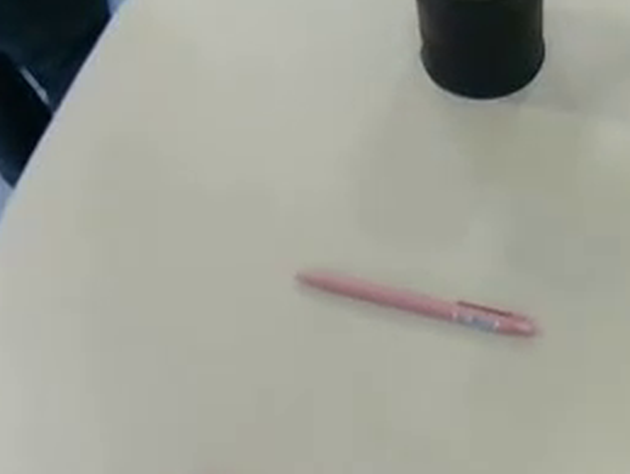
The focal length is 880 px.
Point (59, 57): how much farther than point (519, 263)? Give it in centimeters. Point (59, 57) sits 77.8 centimeters further back.
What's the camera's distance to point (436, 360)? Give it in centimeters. Close to 48.9 centimeters.
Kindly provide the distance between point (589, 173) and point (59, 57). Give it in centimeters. It comes to 97.0 centimeters.
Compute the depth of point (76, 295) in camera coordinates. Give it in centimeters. Estimated at 55.8 centimeters.
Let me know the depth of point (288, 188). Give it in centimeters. Close to 55.8 centimeters.
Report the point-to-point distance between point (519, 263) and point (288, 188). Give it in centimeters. The distance is about 15.3 centimeters.
